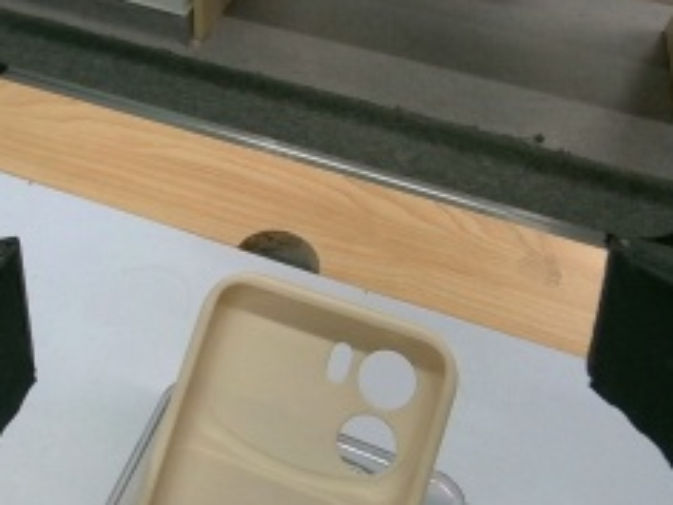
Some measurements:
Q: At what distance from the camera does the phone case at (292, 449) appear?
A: 198 mm
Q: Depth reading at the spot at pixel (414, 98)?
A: 1480 mm
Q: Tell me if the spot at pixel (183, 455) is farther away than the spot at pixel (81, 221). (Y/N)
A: N
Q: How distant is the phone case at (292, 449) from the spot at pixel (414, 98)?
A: 1365 mm
